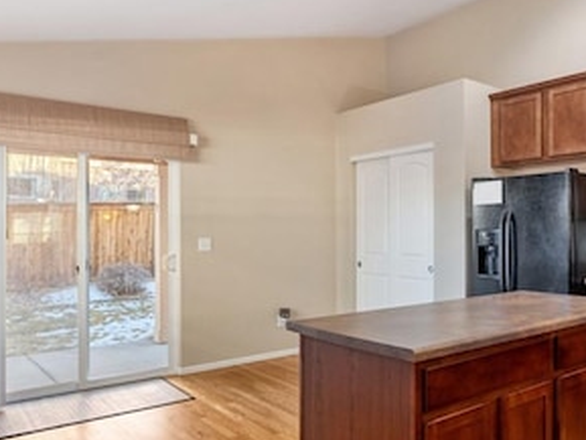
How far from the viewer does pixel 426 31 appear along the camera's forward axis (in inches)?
228

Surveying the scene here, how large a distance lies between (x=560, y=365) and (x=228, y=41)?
13.9ft

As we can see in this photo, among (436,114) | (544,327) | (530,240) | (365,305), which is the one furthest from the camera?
(365,305)

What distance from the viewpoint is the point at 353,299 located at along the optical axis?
19.1ft

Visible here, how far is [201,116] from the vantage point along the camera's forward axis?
5260 mm

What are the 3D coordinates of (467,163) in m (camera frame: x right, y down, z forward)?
(1.45, -0.46, 4.55)

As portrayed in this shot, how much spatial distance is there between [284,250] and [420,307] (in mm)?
3229

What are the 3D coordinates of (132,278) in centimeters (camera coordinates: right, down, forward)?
(-132, 50, 506)

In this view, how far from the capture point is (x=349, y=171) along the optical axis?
19.1 feet

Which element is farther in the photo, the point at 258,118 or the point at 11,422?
the point at 258,118

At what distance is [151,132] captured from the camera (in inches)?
194

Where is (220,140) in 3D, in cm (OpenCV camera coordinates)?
(-63, -72, 535)

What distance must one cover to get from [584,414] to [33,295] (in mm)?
3923

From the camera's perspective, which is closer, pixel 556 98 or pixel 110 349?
pixel 556 98

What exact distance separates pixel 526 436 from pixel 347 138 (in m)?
4.16

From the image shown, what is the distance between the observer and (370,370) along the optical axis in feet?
6.08

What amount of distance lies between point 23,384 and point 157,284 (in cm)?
124

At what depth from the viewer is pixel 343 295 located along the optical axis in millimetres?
5924

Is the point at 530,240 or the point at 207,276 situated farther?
the point at 207,276

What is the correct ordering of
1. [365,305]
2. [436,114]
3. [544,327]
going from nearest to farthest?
[544,327] → [436,114] → [365,305]

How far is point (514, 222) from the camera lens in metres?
4.14

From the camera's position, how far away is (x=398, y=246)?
5.25 meters

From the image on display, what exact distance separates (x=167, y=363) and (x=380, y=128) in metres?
2.86
